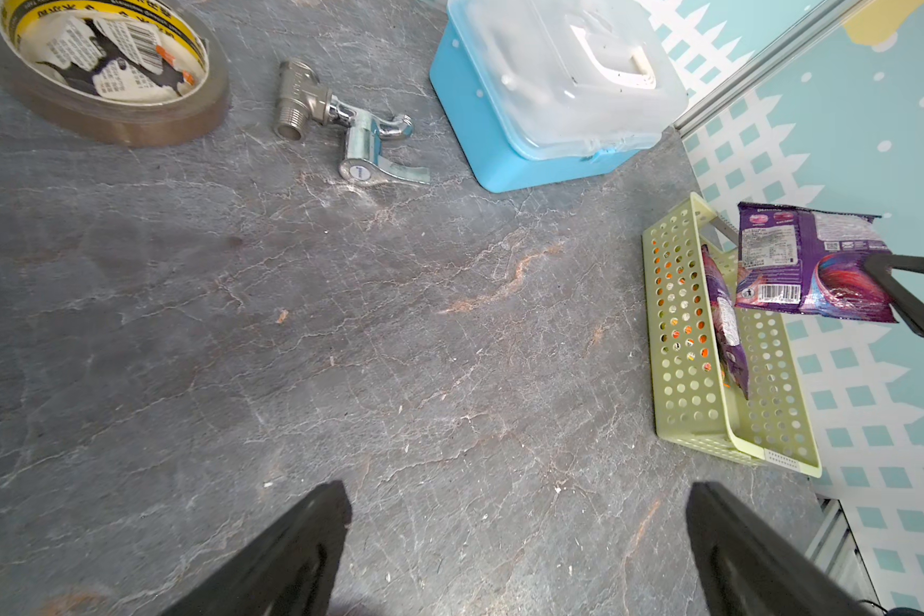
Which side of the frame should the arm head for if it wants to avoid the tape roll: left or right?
right
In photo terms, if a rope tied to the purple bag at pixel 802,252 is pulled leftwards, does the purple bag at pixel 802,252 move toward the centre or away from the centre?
toward the centre
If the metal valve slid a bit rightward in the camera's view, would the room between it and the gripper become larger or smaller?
smaller
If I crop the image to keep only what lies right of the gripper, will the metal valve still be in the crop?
no
